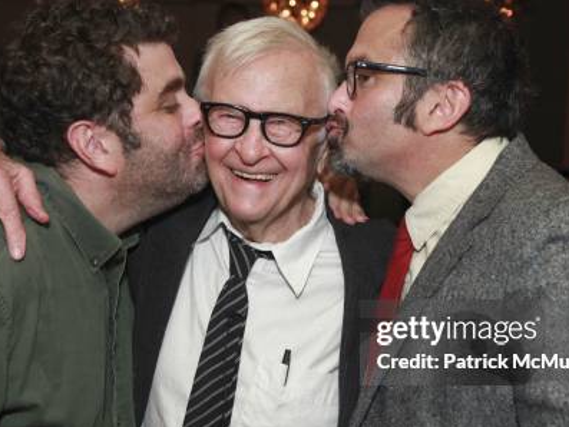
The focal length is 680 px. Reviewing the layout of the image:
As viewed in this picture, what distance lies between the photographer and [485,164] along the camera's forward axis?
1.50 metres

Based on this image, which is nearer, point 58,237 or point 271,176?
point 58,237

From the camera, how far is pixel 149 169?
1.67 m

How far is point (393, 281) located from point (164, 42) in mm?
838

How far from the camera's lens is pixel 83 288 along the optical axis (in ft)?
4.70

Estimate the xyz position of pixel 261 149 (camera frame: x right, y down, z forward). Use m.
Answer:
(-0.06, -0.16, 1.70)

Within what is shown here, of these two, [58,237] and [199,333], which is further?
[199,333]

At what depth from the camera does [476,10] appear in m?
1.62

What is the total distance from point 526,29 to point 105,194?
23.9 feet

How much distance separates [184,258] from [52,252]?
0.45m

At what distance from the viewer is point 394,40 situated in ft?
5.34

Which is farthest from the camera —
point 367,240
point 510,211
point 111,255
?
point 367,240

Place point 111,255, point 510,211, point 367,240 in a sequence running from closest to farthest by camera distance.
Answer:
point 510,211 < point 111,255 < point 367,240

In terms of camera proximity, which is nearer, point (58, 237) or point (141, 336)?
point (58, 237)

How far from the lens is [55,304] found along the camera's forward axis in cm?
136

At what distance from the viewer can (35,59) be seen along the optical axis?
1.64 m

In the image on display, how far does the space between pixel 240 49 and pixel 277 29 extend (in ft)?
0.37

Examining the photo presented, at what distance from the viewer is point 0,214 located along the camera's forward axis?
1.32 meters

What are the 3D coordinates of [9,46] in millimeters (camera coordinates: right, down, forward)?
(-681, -412, 1689)

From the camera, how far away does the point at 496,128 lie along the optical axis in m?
1.57

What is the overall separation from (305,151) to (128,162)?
451 millimetres

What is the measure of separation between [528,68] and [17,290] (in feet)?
4.17

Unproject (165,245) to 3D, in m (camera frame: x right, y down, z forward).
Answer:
(-0.32, 0.09, 1.82)
